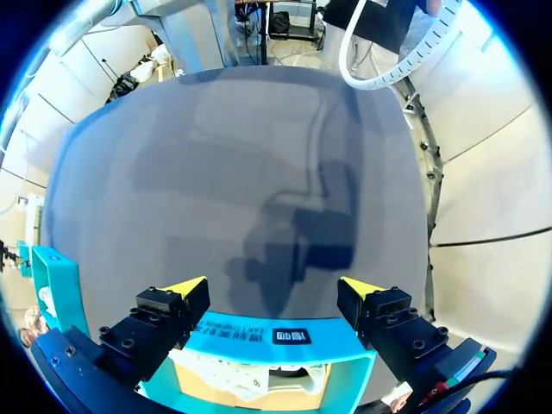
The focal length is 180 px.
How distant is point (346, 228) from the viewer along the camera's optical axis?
33.0cm

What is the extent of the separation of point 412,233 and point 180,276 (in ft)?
1.664

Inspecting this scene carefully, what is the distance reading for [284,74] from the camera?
40.6 centimetres

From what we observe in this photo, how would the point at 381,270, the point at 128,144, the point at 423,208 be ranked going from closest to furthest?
1. the point at 381,270
2. the point at 423,208
3. the point at 128,144

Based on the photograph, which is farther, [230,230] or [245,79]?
[245,79]

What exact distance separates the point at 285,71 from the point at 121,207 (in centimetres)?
57.4

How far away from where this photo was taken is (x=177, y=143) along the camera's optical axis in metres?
0.365

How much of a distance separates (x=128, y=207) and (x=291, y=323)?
438mm

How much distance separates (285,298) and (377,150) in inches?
14.90

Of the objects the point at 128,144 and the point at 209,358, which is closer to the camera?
the point at 209,358

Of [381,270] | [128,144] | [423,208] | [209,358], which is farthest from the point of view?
[128,144]

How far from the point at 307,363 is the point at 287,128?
420 mm

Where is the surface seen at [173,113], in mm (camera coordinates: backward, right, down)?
(-384, -270, -263)

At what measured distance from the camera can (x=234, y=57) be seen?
2.304 ft

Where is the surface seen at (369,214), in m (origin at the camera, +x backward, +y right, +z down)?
(-0.335, 0.193, 0.006)

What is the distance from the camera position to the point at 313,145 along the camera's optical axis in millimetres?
362

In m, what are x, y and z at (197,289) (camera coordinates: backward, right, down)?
(-0.093, -0.045, 0.046)

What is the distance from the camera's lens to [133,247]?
320 mm

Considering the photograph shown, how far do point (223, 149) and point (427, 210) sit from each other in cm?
155.9

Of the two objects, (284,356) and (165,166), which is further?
(165,166)

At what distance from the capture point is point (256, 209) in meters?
0.337

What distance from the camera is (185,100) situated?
392mm

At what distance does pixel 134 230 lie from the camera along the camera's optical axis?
0.327m
